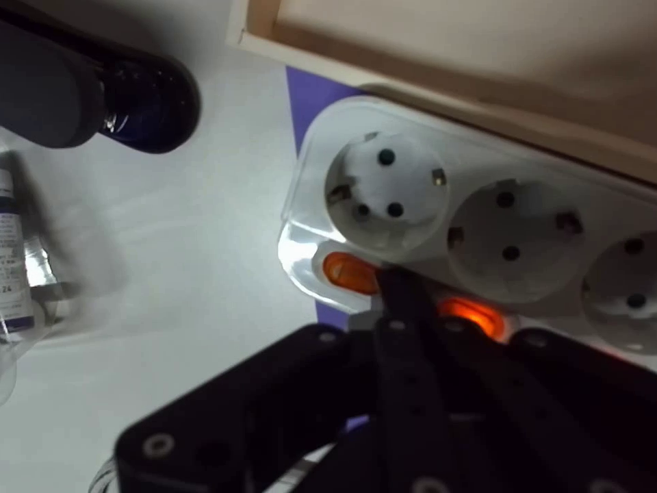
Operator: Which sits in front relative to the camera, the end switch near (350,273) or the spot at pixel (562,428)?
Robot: the spot at pixel (562,428)
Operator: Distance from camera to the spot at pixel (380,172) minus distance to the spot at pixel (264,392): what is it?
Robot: Close to 76 millimeters.
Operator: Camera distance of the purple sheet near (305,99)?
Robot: It's roughly 199 millimeters from the lens.
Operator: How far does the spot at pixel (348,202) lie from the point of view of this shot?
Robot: Roughly 180 millimeters.
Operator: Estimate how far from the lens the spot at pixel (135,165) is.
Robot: The camera is 227 millimeters from the spot at pixel (135,165).
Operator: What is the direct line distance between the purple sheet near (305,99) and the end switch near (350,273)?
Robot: Straight line: 74 millimeters.
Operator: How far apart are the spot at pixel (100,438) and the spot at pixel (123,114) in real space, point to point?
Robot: Estimated: 193 millimeters.
